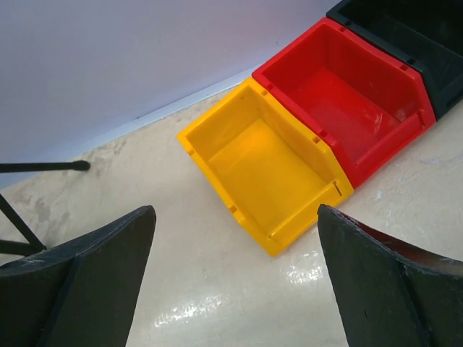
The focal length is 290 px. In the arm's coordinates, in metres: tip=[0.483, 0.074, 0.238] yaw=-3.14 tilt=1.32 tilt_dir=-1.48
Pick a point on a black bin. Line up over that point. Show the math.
Black bin: at (420, 32)
Going straight down, the gripper lands at: (291, 266)
Offset right in the image ≈ 0.204 m
Offset up in the image ≈ 0.306 m
Image right, in the arm's axes = (cos(yaw), sin(yaw)) = (cos(-3.14), sin(-3.14)) = (-1.000, -0.002)
Image up, in the arm's axes = (-sin(yaw), cos(yaw)) = (0.002, -1.000)
Move = offset right * image right + offset up * image up = 0.204 * (-1.000, -0.002) + 0.306 * (0.002, -1.000) = (-0.203, -0.306) m
Target = tip + move = (0.483, 0.074) + (-0.203, -0.306) = (0.280, -0.232) m
Length of the move = sqrt((-0.203)^2 + (-0.306)^2) = 0.367 m
Lined up before the move (within 0.02 m)? 0.367 >= 0.02, so no
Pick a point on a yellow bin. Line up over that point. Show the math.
Yellow bin: at (272, 171)
Going straight down, the gripper lands at: (291, 266)
Offset right in the image ≈ -0.016 m
Offset up in the image ≈ 0.122 m
Image right, in the arm's axes = (cos(yaw), sin(yaw)) = (cos(-3.14), sin(-3.14)) = (-1.000, -0.002)
Image up, in the arm's axes = (-sin(yaw), cos(yaw)) = (0.002, -1.000)
Move = offset right * image right + offset up * image up = -0.016 * (-1.000, -0.002) + 0.122 * (0.002, -1.000) = (0.016, -0.122) m
Target = tip + move = (0.483, 0.074) + (0.016, -0.122) = (0.499, -0.048) m
Length of the move = sqrt(0.016^2 + (-0.122)^2) = 0.123 m
Lined up before the move (within 0.02 m)? 0.123 >= 0.02, so no
